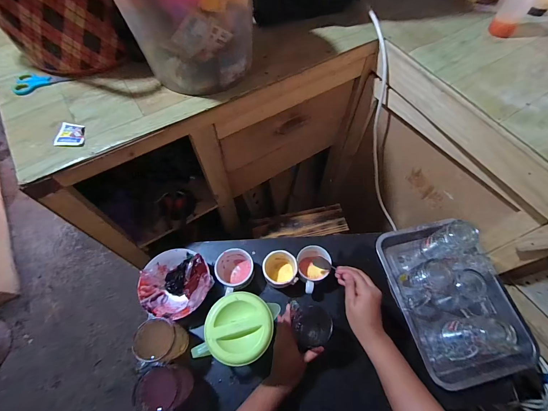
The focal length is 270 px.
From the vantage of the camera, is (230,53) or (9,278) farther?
(9,278)

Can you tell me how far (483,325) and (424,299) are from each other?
111 millimetres

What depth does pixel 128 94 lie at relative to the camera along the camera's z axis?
56.1 centimetres

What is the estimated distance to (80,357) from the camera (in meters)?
1.285

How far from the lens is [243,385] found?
0.596 metres

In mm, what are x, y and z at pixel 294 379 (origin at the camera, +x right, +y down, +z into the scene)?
(40, 334, 521)

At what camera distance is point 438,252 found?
2.206 ft

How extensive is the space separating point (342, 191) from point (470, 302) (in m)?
0.546

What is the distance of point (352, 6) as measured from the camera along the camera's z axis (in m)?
0.665

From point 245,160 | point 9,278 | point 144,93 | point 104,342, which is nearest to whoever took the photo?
point 144,93

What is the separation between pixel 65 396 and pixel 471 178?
175.5cm

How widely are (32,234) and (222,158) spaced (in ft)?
4.571

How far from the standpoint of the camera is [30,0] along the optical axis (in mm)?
469

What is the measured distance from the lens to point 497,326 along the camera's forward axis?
516 mm

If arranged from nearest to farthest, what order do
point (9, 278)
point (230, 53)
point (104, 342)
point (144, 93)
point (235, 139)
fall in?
1. point (230, 53)
2. point (144, 93)
3. point (235, 139)
4. point (104, 342)
5. point (9, 278)

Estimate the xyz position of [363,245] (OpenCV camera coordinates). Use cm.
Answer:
(23.1, 10.2, 69.1)

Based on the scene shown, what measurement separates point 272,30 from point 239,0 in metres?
0.245

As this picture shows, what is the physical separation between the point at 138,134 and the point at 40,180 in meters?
0.172

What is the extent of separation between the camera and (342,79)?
699 millimetres

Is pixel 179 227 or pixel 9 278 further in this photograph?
pixel 9 278

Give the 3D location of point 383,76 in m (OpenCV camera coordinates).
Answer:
(0.270, -0.317, 0.673)

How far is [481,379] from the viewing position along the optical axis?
0.527m

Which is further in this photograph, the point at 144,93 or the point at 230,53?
the point at 144,93
